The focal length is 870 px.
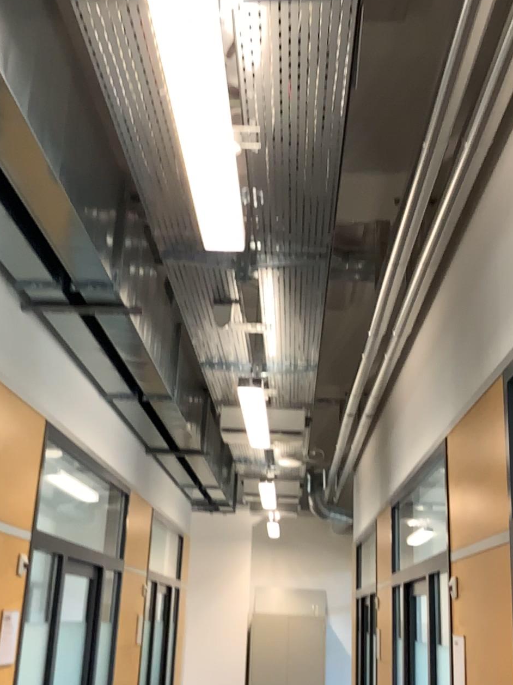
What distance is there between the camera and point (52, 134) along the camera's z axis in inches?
102

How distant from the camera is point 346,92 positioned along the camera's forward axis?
2749 mm

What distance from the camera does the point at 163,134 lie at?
2.64m

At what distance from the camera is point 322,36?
227cm

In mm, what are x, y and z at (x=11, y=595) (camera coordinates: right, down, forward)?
(-1000, 1034, 3546)

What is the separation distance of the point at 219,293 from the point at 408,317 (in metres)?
1.09

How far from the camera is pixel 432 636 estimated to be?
4.01 metres

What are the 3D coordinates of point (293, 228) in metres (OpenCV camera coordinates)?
(0.14, -0.43, 3.27)

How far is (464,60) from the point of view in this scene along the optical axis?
8.17 feet

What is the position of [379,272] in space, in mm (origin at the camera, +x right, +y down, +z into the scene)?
(586, -332, 4195)

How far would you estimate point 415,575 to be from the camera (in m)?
4.49

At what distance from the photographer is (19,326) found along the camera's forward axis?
357cm

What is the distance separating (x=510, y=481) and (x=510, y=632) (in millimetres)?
449

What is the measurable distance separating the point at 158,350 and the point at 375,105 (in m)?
1.68

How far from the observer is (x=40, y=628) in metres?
4.09

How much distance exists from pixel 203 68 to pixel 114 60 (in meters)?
0.64

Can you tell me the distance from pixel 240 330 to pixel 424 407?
103cm
